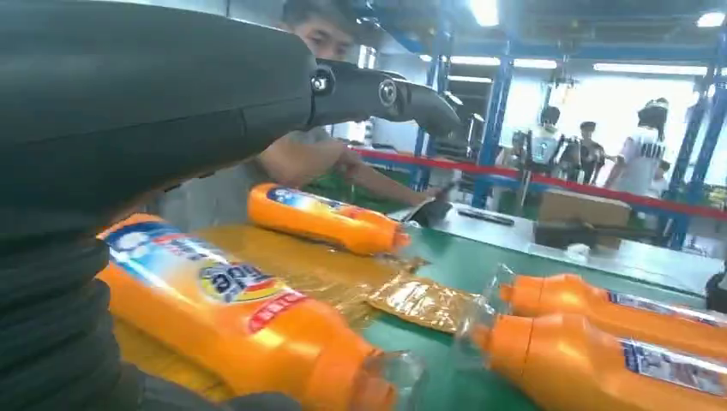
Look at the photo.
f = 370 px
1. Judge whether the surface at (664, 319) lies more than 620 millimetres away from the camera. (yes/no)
No
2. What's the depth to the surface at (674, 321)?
It's roughly 320 millimetres from the lens.
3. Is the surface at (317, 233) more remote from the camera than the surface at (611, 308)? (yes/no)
Yes
